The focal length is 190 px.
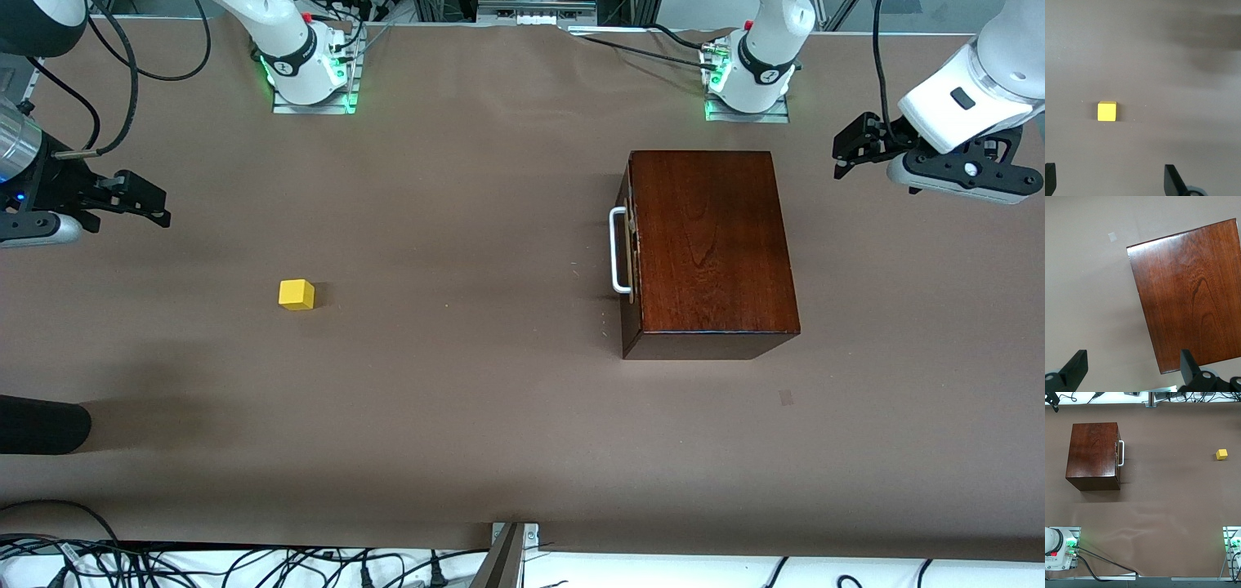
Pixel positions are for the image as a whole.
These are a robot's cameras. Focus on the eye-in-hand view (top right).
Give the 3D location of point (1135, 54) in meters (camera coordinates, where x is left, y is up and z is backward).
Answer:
(0.023, 0.127, -0.541)

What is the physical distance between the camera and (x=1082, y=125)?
556mm

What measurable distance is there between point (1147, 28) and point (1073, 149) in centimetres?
43.0

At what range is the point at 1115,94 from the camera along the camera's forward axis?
552 mm

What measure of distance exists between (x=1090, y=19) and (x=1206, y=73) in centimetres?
37.1

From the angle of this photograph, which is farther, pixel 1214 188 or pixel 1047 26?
pixel 1214 188

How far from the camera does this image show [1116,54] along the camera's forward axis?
537mm

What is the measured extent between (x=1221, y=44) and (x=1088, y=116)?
44.4 cm

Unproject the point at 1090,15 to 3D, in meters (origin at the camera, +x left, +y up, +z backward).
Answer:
(0.149, 0.235, -0.517)

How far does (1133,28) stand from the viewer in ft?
1.74

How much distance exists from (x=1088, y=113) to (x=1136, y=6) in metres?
0.34

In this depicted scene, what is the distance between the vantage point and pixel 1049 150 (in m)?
0.56

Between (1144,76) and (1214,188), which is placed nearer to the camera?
(1144,76)

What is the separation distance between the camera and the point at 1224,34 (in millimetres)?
555

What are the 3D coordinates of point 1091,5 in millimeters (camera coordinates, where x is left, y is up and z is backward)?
(147, 263, -513)

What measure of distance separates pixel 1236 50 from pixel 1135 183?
51.1 centimetres

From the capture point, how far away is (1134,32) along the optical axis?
0.53m

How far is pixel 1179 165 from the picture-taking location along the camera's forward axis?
59.8 cm

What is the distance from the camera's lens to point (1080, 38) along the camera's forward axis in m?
0.52

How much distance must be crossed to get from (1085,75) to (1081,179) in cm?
33.6
